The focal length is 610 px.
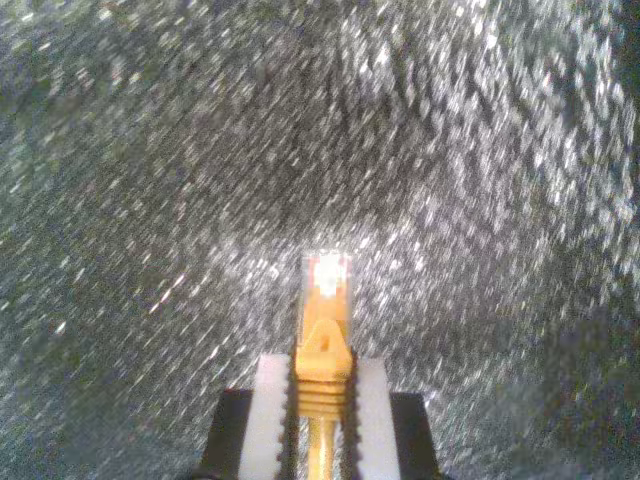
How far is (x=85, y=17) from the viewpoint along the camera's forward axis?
0.253m

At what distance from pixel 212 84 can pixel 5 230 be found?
115 millimetres

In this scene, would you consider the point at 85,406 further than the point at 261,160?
Yes

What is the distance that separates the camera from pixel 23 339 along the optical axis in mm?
290

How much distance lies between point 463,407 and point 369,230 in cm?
10.5

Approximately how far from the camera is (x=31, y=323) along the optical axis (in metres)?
0.288

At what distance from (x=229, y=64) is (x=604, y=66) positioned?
0.534 feet

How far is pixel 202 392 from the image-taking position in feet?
0.986

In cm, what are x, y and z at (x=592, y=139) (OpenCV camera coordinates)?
(12.0, -4.5, 27.7)

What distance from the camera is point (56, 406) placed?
299mm

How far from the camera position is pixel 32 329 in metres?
0.289

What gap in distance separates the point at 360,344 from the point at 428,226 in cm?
6.7

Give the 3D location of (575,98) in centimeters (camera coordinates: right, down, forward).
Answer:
(11.0, -6.2, 27.2)

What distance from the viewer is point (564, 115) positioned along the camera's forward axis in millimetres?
274

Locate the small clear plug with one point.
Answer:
(328, 274)

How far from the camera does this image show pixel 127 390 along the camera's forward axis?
0.978ft

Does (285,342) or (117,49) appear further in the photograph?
(285,342)
